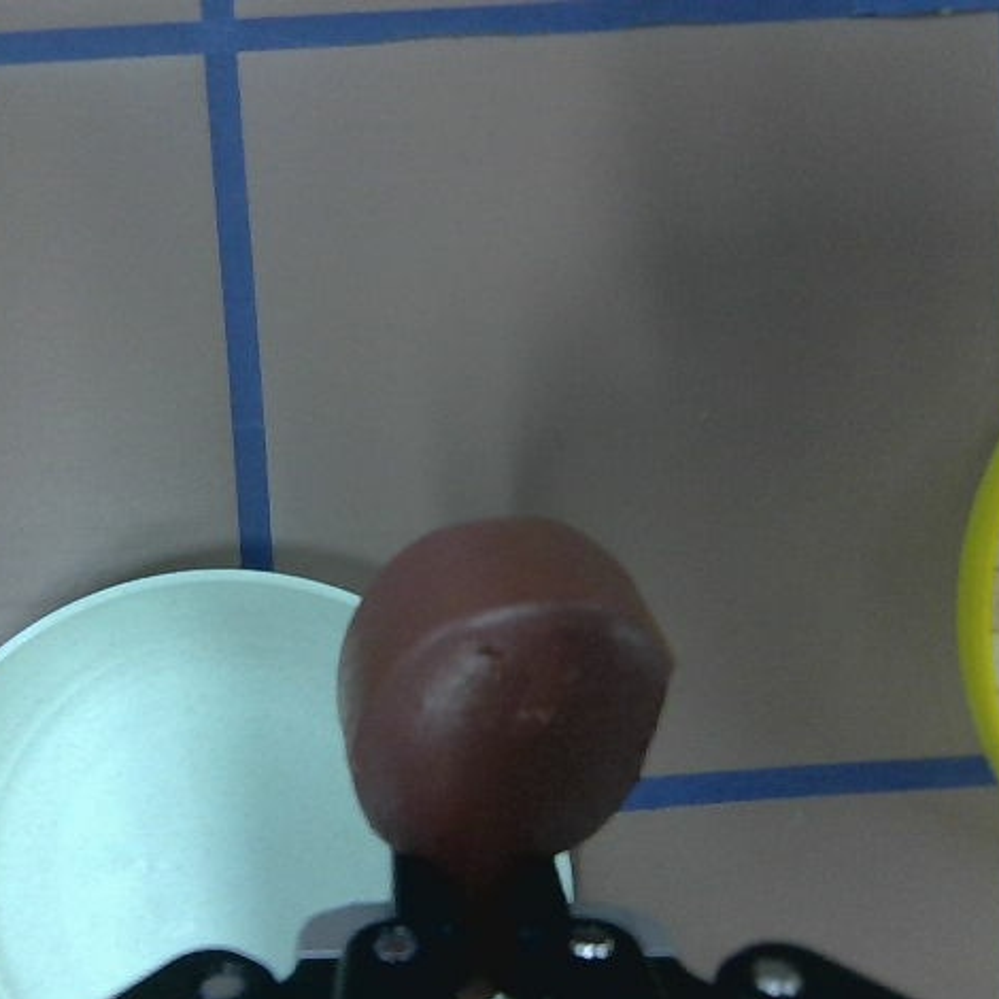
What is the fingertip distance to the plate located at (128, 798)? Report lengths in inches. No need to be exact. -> 7 inches.
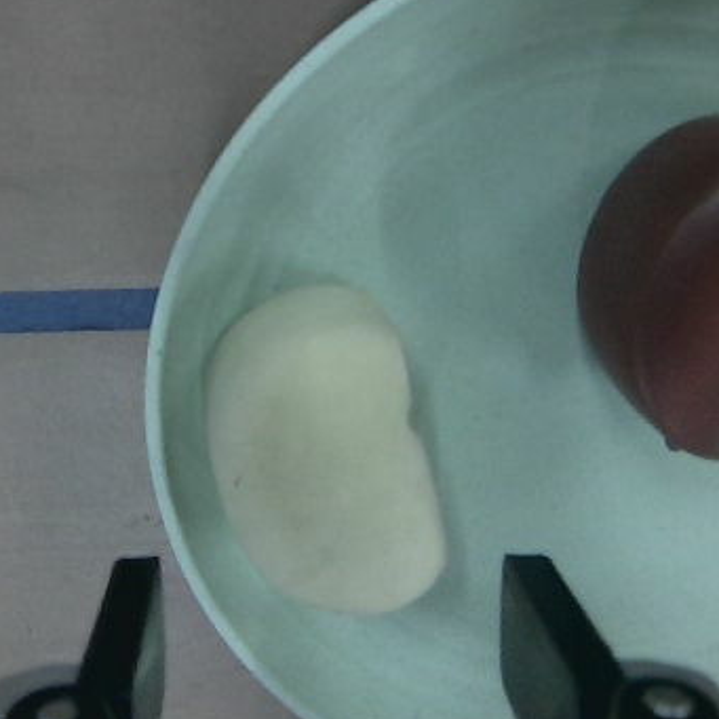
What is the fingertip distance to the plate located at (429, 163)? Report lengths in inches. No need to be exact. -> 4 inches.
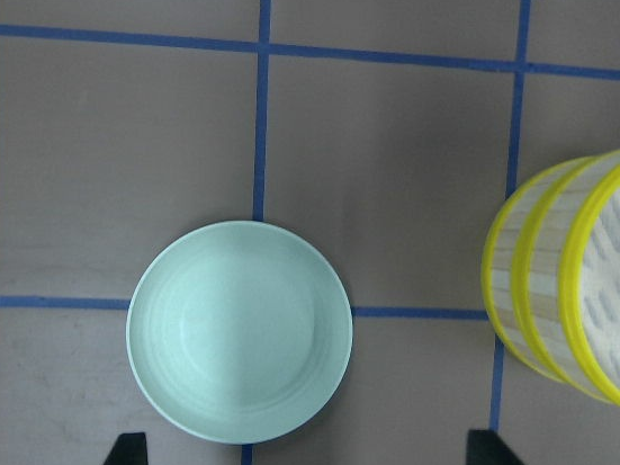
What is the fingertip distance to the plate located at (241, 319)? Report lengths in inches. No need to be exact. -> 13 inches.
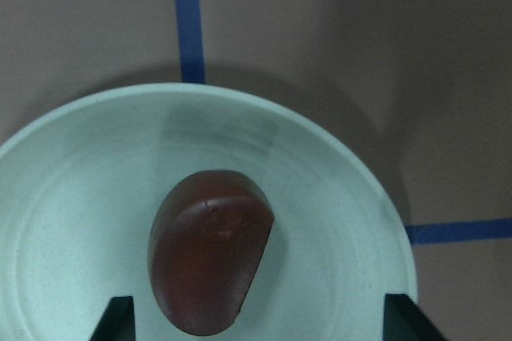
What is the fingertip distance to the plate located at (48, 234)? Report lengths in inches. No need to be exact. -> 4 inches.
